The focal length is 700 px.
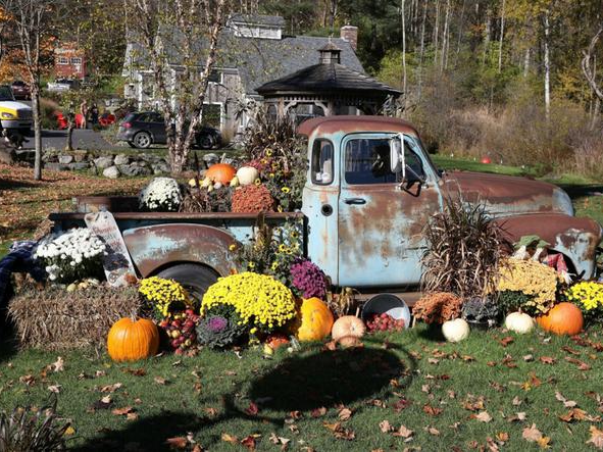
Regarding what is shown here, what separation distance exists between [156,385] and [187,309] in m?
1.11

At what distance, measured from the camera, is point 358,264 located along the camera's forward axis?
6.75m

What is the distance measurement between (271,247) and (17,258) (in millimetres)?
2374

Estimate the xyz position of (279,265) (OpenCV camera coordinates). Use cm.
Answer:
(-21, 37, 656)

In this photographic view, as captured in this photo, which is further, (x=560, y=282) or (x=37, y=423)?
(x=560, y=282)

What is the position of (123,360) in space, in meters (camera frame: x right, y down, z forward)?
(-1.45, 1.10, 5.76)

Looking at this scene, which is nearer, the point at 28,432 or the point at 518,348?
the point at 28,432

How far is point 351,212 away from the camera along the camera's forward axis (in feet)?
21.9

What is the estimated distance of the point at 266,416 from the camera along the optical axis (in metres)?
4.82

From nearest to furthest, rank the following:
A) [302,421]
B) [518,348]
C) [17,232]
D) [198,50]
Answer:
[302,421]
[518,348]
[17,232]
[198,50]

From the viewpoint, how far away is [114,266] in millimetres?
6390

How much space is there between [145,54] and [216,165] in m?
9.26

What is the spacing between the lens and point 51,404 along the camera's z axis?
15.7 feet

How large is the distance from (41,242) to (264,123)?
296 centimetres

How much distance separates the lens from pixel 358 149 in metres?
6.85

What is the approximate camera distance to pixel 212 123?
3879 centimetres

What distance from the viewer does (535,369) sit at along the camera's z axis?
5758 mm

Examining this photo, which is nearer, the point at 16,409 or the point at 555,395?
the point at 16,409

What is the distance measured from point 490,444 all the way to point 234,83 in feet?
129

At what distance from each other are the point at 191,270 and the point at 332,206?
146 centimetres

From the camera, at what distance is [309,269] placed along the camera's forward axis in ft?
21.6

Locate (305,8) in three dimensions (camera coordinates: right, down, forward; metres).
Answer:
(0.33, -17.58, 56.87)

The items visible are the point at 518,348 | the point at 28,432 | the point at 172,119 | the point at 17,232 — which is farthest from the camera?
the point at 172,119
